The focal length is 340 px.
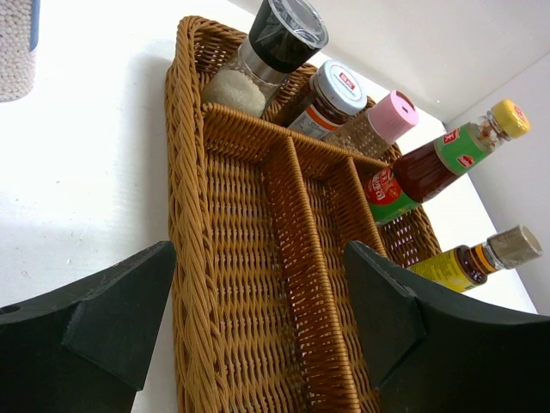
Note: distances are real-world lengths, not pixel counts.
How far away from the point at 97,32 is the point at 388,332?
373 millimetres

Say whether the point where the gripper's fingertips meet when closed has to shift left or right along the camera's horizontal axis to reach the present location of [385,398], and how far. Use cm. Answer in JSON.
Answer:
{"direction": "right", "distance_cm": 3.9}

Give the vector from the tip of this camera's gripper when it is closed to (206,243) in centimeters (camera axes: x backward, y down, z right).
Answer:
(-6.2, 0.3, -3.4)

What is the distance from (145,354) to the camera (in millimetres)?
116

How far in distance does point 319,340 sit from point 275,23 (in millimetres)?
240

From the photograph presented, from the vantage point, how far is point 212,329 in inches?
7.38

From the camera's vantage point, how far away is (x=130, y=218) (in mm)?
255

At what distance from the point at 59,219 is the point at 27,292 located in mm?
52

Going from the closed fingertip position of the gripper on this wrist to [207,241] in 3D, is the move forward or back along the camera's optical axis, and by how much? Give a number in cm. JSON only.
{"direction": "forward", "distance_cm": 6.3}

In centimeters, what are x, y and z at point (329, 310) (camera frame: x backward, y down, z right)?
(-24.6, 7.3, 4.5)

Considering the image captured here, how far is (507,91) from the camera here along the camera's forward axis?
2.500 ft

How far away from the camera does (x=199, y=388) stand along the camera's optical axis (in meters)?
0.17

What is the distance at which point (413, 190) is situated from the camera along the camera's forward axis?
326 mm

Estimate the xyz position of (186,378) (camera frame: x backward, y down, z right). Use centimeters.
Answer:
(-20.6, 10.3, -5.1)

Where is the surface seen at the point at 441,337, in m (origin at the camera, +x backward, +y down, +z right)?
(-0.065, 0.025, 0.034)

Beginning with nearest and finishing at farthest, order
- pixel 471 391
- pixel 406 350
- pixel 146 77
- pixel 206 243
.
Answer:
1. pixel 471 391
2. pixel 406 350
3. pixel 206 243
4. pixel 146 77

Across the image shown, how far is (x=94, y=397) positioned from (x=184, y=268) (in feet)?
0.49

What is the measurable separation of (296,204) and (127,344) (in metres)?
0.21

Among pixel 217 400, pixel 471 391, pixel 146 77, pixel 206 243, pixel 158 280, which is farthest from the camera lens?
pixel 146 77

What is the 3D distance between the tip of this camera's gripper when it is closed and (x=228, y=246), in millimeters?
136

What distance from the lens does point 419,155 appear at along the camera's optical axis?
1.046 feet

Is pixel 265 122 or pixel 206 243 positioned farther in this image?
pixel 265 122

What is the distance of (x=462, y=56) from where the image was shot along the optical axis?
690 mm

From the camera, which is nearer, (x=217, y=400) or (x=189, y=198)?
(x=217, y=400)

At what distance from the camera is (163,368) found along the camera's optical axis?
219mm

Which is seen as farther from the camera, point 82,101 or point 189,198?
point 82,101

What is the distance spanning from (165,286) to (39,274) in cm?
12.1
